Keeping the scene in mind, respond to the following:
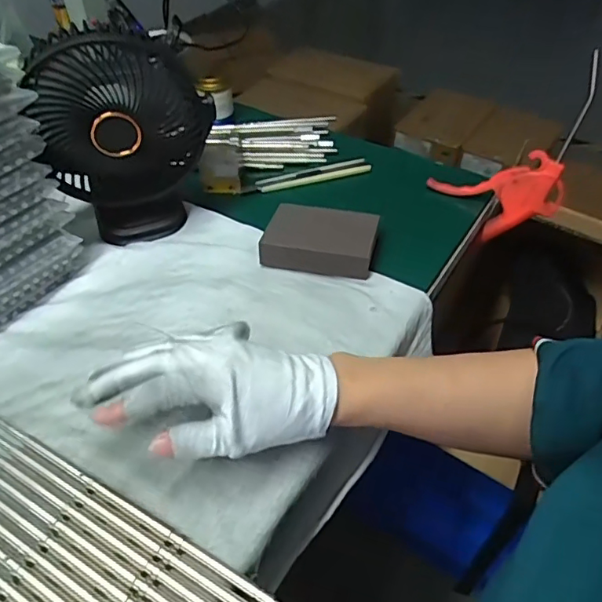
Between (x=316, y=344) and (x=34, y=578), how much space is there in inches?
9.49

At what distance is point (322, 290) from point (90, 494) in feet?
0.783

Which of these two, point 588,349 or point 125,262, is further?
point 125,262

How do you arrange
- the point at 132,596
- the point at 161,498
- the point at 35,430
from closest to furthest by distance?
the point at 132,596
the point at 161,498
the point at 35,430

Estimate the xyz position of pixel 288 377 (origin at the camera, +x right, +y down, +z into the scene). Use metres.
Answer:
(-0.008, 0.047, 0.322)

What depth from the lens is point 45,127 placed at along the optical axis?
43.8 cm

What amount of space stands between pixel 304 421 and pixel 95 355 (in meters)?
0.194

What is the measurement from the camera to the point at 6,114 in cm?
36.7

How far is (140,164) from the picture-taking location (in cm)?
48.0

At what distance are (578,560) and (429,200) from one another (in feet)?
1.337

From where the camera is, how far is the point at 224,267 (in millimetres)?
483

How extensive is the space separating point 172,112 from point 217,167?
114 mm

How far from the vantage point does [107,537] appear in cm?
31.4

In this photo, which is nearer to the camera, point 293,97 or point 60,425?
point 60,425

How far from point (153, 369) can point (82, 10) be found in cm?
45.3

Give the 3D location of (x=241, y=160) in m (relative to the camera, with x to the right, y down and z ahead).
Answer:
(-0.068, -0.159, 0.596)

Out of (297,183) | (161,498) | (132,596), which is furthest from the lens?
(297,183)

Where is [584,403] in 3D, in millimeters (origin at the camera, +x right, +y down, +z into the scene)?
(166, 60, 308)

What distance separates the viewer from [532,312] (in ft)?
2.246

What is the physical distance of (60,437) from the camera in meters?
0.370

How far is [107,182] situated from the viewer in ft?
1.590

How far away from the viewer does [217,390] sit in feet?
1.002

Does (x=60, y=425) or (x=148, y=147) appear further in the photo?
(x=148, y=147)
